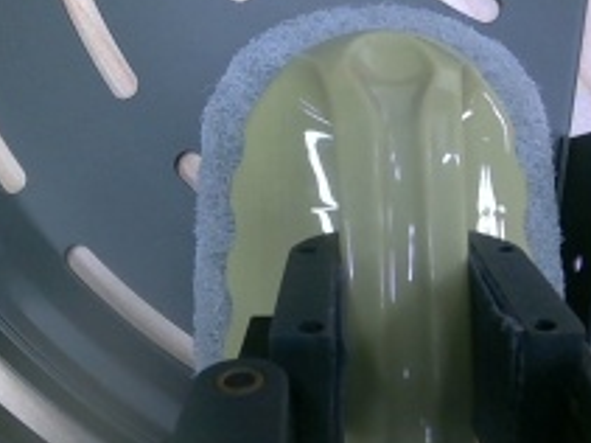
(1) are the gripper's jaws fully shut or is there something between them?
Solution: partly open, around something
(2) Which one is more in the foreground, the point at (x=516, y=329) or the point at (x=172, y=273)?
Solution: The point at (x=516, y=329).
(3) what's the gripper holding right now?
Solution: it's holding a scrubber by its shiny green handle.
(4) How far is the scrubber at (x=385, y=164) from where the picture was taken (cm)?
Solution: 9.3 cm.
(5) How far is the point at (x=368, y=180) from where the picture was taken (cm)?
Solution: 9.3 cm.
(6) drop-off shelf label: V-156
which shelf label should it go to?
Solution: V-156
(7) How far off is the point at (x=376, y=287) from the scrubber at (x=385, y=164) (cm)?
Solution: 1.9 cm.
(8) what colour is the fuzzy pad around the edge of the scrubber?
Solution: greyish blue
